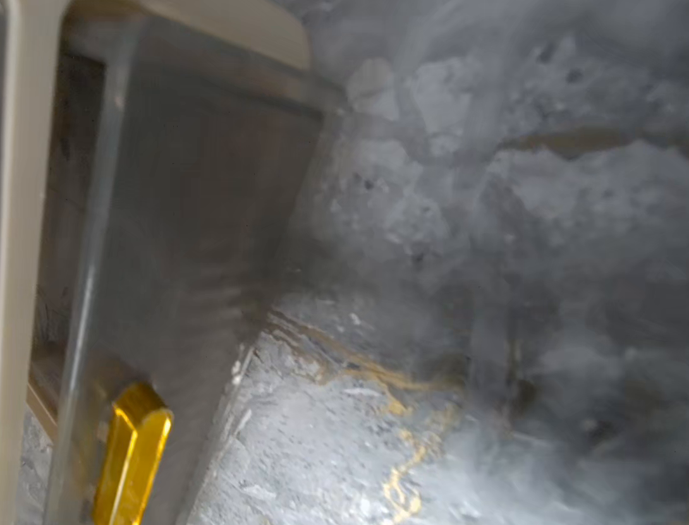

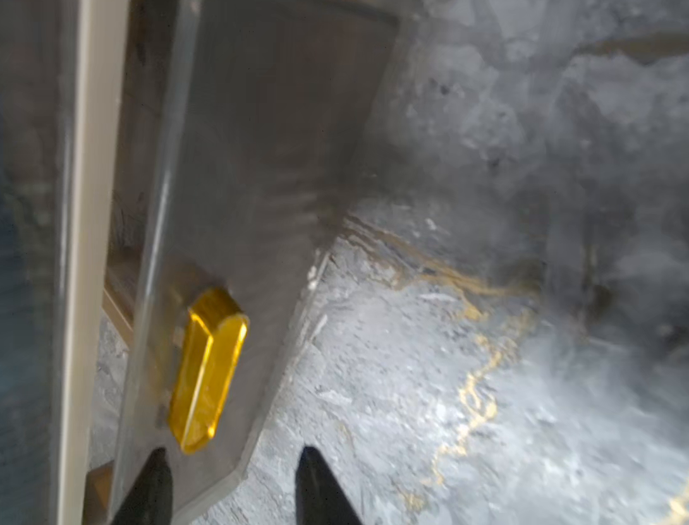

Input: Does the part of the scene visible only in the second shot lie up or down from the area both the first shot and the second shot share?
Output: Down.
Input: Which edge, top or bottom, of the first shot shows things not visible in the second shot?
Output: Top.
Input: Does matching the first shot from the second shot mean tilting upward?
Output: Yes.
